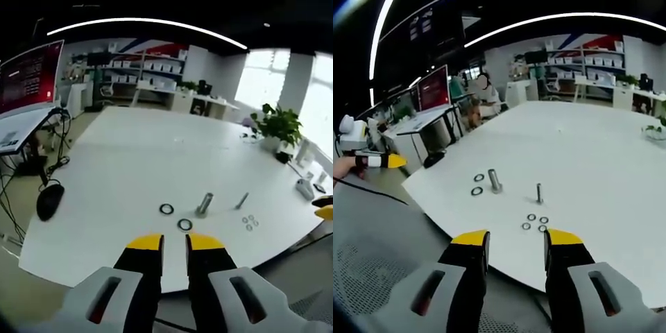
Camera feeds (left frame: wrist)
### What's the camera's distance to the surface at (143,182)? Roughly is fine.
42 cm

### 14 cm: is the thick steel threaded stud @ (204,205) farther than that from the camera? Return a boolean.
true

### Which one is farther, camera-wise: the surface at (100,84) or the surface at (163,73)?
the surface at (163,73)

